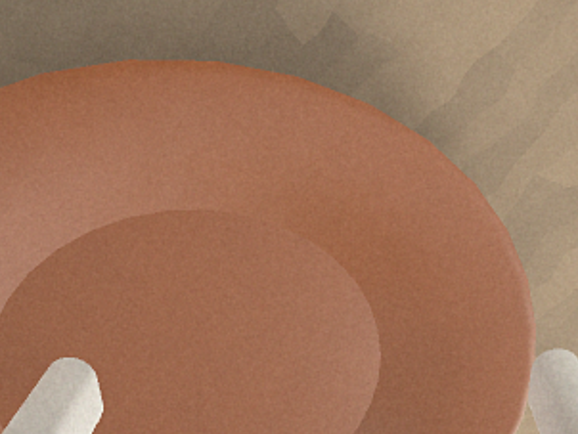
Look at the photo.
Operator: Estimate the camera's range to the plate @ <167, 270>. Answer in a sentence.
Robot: The distance from the camera to the plate @ <167, 270> is 19.4 centimetres.
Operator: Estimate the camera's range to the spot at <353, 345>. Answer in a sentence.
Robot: The distance from the camera to the spot at <353, 345> is 21.3 centimetres.
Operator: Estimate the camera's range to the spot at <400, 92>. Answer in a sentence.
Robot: The distance from the camera to the spot at <400, 92> is 18.5 centimetres.
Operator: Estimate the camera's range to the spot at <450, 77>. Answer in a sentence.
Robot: The distance from the camera to the spot at <450, 77> is 18.5 centimetres.
